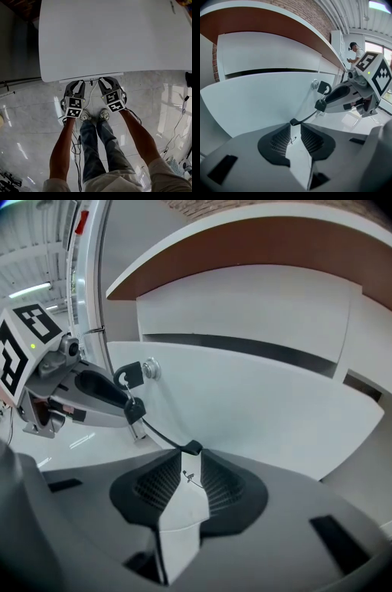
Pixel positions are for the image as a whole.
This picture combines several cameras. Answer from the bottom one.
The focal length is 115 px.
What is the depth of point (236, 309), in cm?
10.1
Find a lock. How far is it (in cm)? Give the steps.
Location: (151, 369)
Endpoints: (144, 362), (160, 377)
Span in pixels = sqrt((160 - 144)^2 + (377 - 362)^2) = 22 px
Actual span ≈ 2.3 cm
Distance from the camera = focal length * actual span / span in pixels = 115 * 2.3 / 22 = 12.0 cm
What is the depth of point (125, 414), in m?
0.13
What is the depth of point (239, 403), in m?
0.07
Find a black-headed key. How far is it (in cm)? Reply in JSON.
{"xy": [129, 377], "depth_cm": 11.5}
